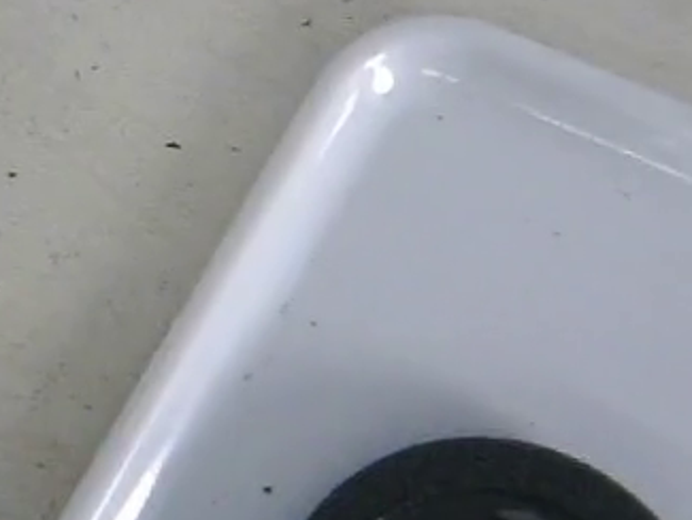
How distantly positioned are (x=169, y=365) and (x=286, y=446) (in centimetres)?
3.4

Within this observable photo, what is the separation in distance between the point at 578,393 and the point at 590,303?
0.073 feet

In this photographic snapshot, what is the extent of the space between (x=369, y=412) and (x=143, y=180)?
8.5cm

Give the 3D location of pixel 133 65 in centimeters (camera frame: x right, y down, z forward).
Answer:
(-5.8, -5.3, 28.3)

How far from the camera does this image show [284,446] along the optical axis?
247 millimetres

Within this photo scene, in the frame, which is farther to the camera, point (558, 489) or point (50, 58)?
point (50, 58)

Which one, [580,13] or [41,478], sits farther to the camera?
[580,13]

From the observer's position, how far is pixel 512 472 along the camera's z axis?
0.763 feet

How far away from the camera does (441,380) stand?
0.25m

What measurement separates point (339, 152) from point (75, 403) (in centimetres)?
9.2

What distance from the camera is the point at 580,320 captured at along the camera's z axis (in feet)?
0.84

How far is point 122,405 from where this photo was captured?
0.824 feet

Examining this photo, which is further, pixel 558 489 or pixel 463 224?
pixel 463 224

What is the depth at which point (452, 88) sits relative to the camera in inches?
10.92

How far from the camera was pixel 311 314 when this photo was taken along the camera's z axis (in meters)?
0.26

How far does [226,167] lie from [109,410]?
0.230 feet

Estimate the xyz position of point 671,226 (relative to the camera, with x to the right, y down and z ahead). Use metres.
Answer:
(0.077, -0.008, 0.265)

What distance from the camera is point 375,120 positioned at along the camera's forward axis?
274 mm

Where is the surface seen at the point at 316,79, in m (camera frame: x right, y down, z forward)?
(-0.008, -0.047, 0.281)

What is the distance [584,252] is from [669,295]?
21 millimetres

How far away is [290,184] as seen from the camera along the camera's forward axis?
0.865 ft
